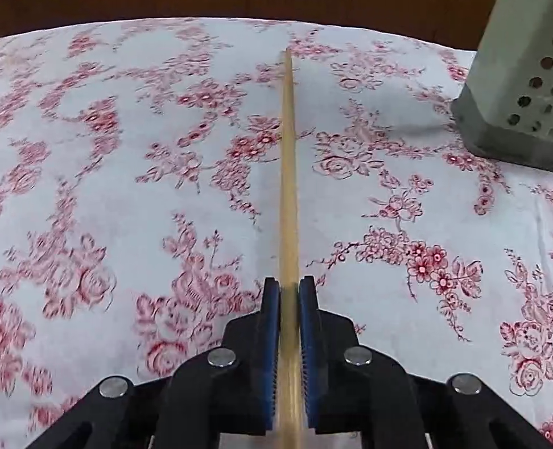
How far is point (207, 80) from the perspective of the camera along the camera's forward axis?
20.8 cm

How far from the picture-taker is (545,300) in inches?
5.19

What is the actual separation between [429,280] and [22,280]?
178 millimetres

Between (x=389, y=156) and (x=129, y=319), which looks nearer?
(x=129, y=319)

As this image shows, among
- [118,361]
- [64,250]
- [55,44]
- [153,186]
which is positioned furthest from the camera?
[55,44]

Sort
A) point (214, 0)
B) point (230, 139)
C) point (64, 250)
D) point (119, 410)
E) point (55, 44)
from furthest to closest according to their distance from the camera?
1. point (214, 0)
2. point (55, 44)
3. point (230, 139)
4. point (64, 250)
5. point (119, 410)

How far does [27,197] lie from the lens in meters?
0.150

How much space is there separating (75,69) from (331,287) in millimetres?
241

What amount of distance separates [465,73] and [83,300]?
0.308 meters

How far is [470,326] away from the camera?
0.126 metres

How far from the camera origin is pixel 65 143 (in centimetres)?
17.4

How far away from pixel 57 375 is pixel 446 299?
15.9cm

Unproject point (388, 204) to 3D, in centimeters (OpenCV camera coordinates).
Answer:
(5.4, -0.9, 16.2)

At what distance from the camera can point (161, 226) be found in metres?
0.147

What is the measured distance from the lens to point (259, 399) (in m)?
0.069

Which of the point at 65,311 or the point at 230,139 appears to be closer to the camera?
the point at 65,311

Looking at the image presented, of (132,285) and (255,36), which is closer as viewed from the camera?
(132,285)

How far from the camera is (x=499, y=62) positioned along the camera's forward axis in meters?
0.152

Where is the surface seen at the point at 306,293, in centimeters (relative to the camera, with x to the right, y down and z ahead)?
(0.9, 2.2, 10.9)

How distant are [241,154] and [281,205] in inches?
1.53

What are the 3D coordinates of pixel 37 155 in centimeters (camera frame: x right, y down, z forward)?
(-14.0, -3.7, 16.7)

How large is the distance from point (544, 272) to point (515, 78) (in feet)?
0.340

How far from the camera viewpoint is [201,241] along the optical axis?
0.474 ft
